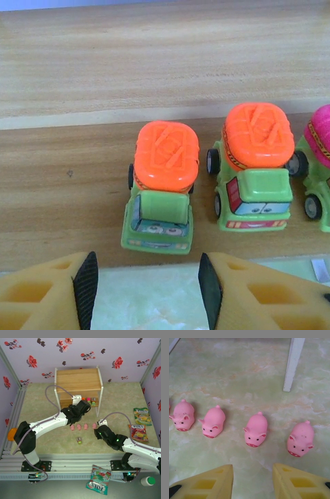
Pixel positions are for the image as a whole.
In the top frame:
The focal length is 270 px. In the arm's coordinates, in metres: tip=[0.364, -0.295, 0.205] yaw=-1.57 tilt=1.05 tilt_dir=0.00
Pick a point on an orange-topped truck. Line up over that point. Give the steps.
Orange-topped truck: pixel (162, 189)
Spot straight below the gripper: (148, 263)
Gap right in the image ≈ 0.005 m
Gap up in the image ≈ 0.021 m
Image right, in the arm's axes = (cos(yaw), sin(yaw)) = (cos(-1.57), sin(-1.57)) = (0.001, -1.000)
Image up, in the arm's axes = (-sin(yaw), cos(yaw)) = (1.000, 0.001)
Move = gap right · image right + gap up · image up = 0.005 · (0.001, -1.000) + 0.021 · (1.000, 0.001) = (0.021, -0.005) m
Target = tip + move = (0.364, -0.295) + (0.021, -0.005) = (0.385, -0.300) m
Length of the move = √(0.021² + (-0.005)²) = 0.022 m
Lined up already (within 0.02 m)? 0.022 ≥ 0.02, so no
